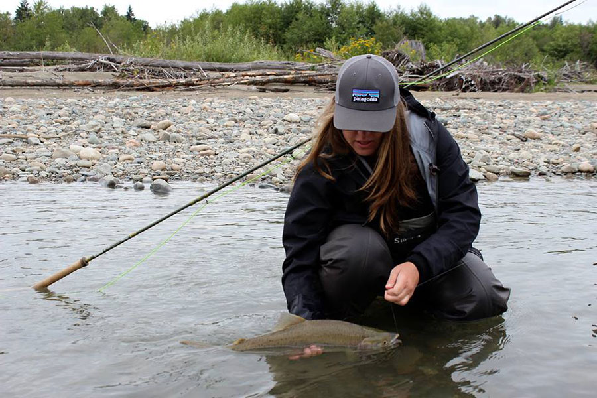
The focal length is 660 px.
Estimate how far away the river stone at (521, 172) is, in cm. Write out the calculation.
Endpoints: (508, 171), (530, 174)
Actual size: about 25.6 cm
Size in the image = sqrt((530 - 508)^2 + (174 - 171)^2) = 22 px
Depth = focal length * actual size / size in the image = 660 * 25.6 / 22 = 768.0 cm
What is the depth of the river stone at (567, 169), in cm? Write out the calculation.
Endpoints: (559, 169), (578, 169)
Actual size: about 21.1 cm
Size in the image = 578 - 559 = 19 px
Depth = focal length * actual size / size in the image = 660 * 21.1 / 19 = 732.9 cm
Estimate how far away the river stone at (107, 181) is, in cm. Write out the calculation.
Endpoints: (100, 179), (118, 184)
Actual size: about 19.4 cm
Size in the image = sqrt((118 - 100)^2 + (184 - 179)^2) = 19 px
Depth = focal length * actual size / size in the image = 660 * 19.4 / 19 = 673.9 cm
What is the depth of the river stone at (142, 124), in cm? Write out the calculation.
Endpoints: (132, 122), (151, 124)
Actual size: about 25.8 cm
Size in the image = sqrt((151 - 132)^2 + (124 - 122)^2) = 19 px
Depth = focal length * actual size / size in the image = 660 * 25.8 / 19 = 896.2 cm
